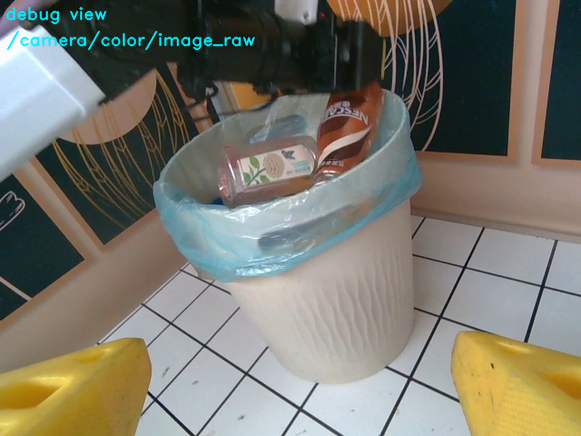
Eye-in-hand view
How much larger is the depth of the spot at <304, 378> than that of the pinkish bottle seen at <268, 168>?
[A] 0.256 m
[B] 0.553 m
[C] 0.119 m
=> C
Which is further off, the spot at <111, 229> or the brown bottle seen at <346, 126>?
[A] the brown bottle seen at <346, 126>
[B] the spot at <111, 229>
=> B
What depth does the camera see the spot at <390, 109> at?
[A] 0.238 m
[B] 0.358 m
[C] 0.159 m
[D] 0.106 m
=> B
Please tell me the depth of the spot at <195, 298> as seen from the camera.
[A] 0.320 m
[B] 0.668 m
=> B
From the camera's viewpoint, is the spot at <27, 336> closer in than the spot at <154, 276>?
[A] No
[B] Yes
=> B
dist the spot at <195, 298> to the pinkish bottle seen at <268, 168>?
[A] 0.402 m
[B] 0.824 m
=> A
